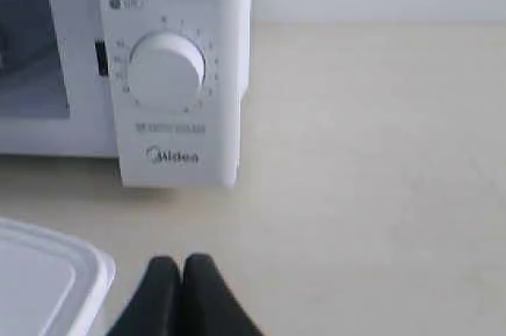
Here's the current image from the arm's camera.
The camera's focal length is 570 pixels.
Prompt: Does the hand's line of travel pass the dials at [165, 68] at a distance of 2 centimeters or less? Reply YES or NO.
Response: YES

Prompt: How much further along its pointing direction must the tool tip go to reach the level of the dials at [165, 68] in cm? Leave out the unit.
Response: 22

